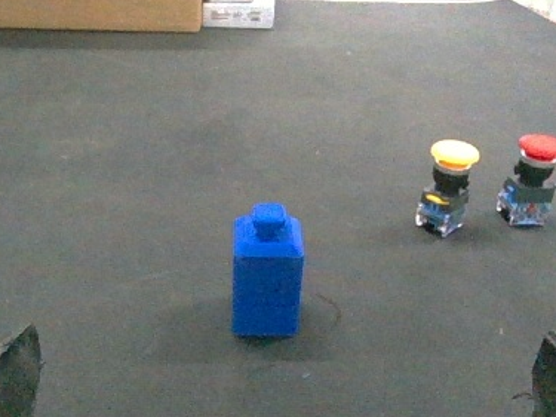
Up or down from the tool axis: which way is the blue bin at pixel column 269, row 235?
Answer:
Down.
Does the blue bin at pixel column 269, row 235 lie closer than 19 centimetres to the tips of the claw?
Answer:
Nope.
